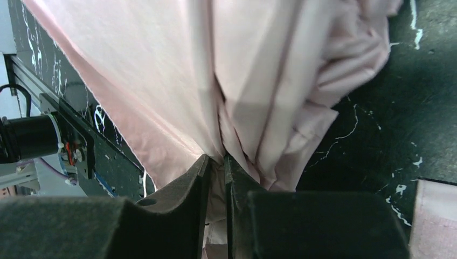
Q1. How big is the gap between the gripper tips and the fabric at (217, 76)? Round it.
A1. 6 cm

